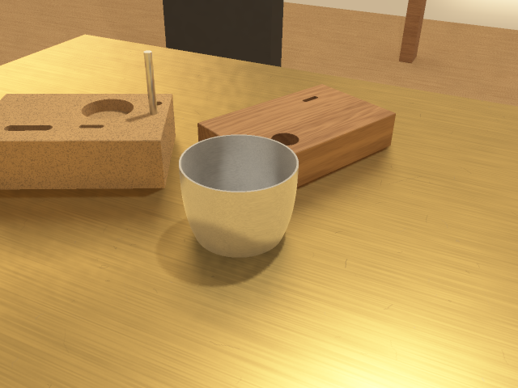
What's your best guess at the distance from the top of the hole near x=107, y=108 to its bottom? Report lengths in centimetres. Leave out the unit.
1

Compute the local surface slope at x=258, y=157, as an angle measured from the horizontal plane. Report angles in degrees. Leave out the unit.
88

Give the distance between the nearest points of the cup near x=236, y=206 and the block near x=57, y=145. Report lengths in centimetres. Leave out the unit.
4

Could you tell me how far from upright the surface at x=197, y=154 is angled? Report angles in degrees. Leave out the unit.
1

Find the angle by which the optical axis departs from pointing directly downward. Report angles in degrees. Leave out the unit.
58

